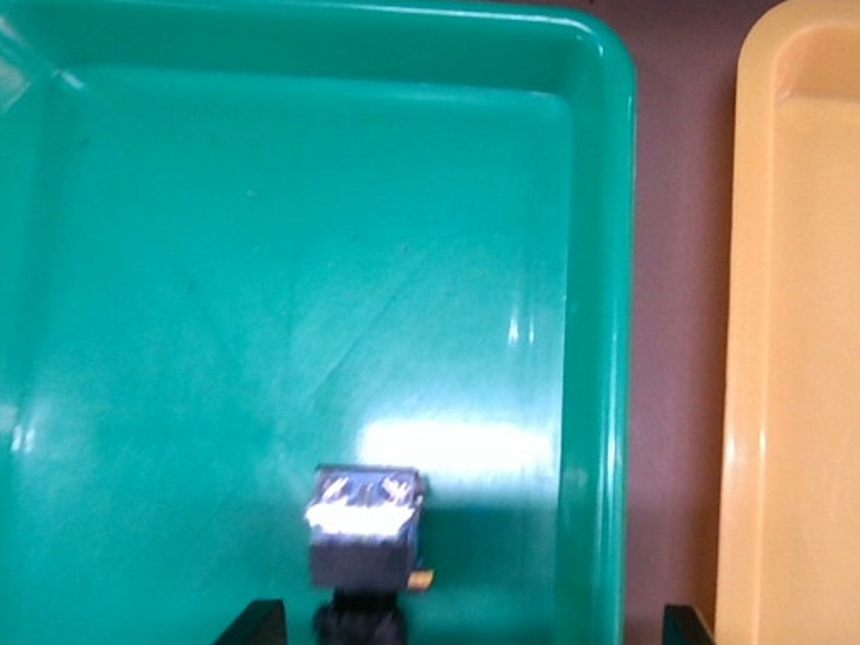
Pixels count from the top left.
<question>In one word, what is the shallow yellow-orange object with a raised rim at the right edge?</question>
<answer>Tray</answer>
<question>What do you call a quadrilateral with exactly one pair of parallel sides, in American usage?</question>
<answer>A trapezoid</answer>
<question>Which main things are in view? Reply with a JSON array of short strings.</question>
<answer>["green tray", "yellow-orange tray", "dark shiny object", "brown surface", "black gripper tips"]</answer>
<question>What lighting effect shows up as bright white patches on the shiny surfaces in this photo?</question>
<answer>Glare from reflected light</answer>
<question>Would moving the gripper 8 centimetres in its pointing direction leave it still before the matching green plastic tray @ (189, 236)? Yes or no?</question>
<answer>yes</answer>
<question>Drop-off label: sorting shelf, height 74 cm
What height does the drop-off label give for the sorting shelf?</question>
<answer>The label gives a height of 74 cm.</answer>
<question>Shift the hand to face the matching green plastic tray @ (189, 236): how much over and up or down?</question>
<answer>left by 11.7 centimetres, up by 10.8 centimetres</answer>
